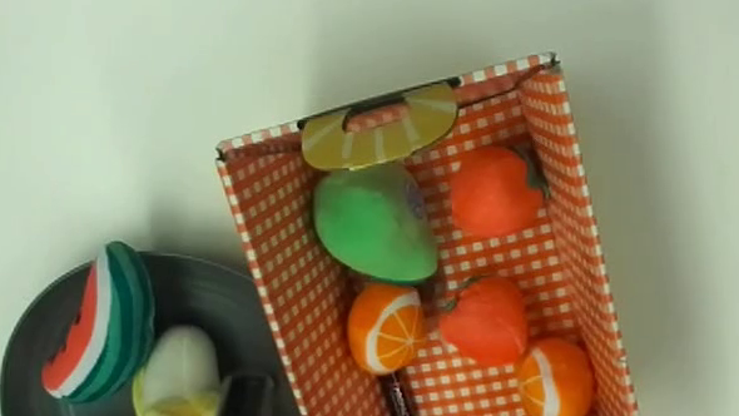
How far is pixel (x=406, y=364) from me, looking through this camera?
Approximately 56.5 cm.
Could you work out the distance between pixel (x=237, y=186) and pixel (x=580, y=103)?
Approximately 20.9 cm.
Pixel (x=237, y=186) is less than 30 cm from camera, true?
No.
